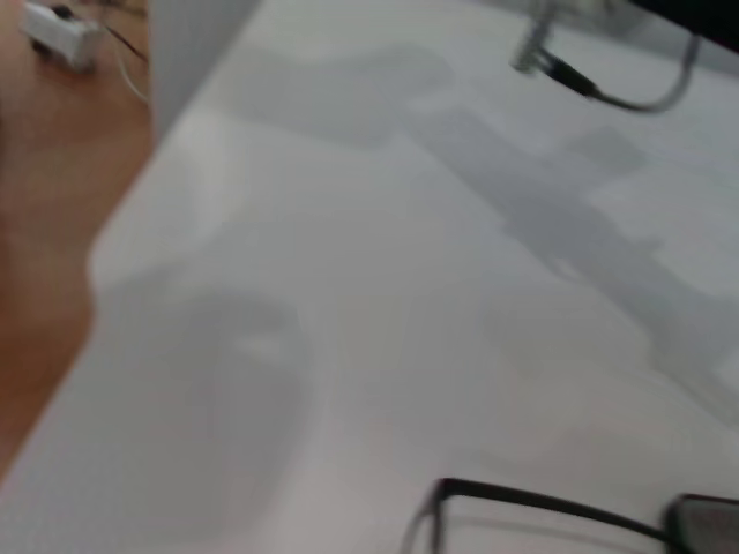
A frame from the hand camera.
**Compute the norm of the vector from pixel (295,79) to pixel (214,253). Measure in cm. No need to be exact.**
around 17 centimeters

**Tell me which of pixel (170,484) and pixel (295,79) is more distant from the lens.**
pixel (295,79)

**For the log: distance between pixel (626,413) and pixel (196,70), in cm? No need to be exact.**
around 59 centimeters

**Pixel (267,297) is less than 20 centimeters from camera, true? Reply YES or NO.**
NO

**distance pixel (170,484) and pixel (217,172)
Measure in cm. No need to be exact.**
around 19 centimeters

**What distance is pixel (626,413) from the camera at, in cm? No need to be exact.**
around 38 centimeters

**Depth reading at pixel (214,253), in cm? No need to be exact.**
around 38 centimeters

